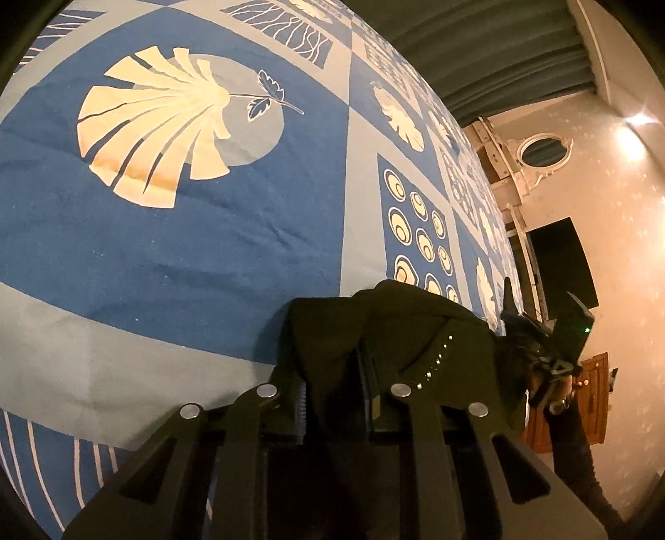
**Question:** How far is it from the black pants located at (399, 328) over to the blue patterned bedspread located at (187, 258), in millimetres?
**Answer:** 120 millimetres

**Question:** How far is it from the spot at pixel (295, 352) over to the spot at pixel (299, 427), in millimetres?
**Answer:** 36 millimetres

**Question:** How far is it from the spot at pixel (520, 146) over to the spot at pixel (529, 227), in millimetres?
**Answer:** 1116 millimetres

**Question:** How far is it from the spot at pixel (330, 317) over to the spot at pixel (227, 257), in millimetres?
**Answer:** 51 millimetres

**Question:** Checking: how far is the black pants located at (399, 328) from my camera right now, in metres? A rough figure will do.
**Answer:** 0.15 metres

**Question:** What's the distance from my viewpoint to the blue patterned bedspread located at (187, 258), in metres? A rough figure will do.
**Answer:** 0.09 metres

